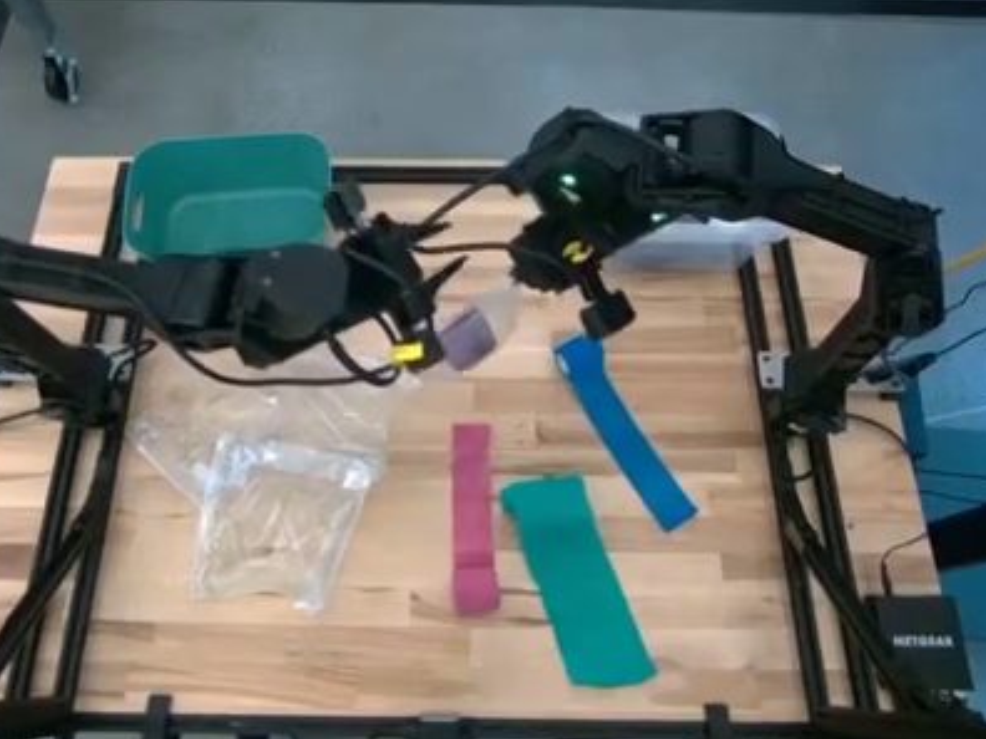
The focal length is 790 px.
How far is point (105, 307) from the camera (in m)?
0.641
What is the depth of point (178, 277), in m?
0.639
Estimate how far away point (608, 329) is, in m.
0.701
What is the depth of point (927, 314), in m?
0.668
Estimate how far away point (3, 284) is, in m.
0.632
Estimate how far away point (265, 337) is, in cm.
65.3
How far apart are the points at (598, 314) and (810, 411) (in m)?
0.381
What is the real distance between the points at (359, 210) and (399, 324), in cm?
10.6
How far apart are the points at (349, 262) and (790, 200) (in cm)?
34.6
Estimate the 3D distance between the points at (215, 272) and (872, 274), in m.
0.580
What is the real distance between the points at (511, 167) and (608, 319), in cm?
16.1
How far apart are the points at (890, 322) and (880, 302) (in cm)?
1.9
